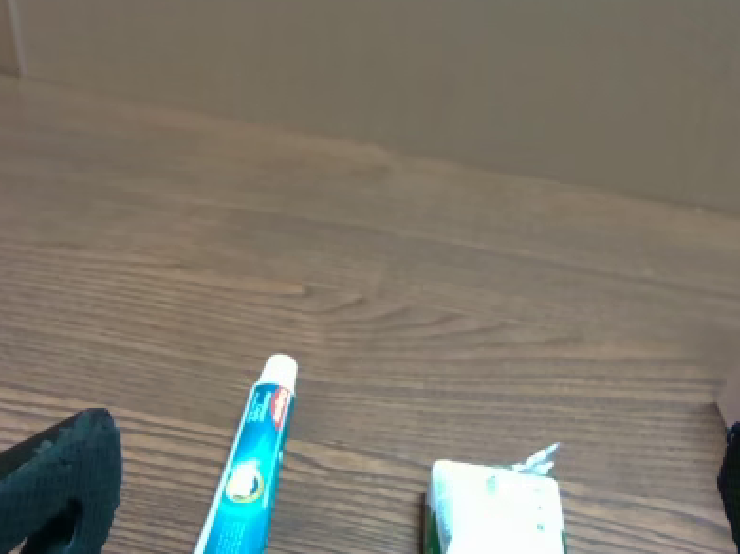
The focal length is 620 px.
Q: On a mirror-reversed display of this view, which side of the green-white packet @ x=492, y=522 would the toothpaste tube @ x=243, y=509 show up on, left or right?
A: right
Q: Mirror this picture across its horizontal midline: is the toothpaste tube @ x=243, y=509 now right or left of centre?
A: left
